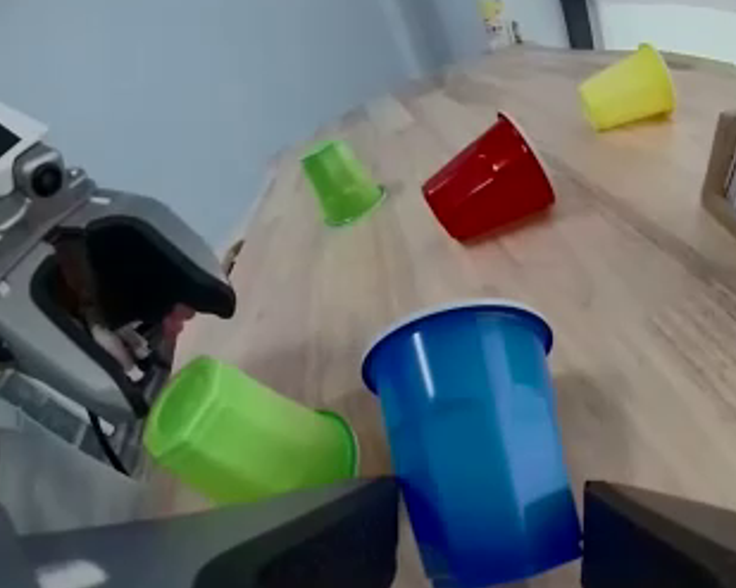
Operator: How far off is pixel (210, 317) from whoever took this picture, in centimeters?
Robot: 40.6 centimeters.
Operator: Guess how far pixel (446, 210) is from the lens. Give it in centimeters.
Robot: 24.2 centimeters.
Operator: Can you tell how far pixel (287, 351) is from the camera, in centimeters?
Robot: 27.6 centimeters.
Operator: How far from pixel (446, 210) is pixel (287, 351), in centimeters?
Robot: 15.5 centimeters.
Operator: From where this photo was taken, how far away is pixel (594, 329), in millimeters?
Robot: 148 millimeters.
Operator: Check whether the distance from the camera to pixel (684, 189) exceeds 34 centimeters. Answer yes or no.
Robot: No.
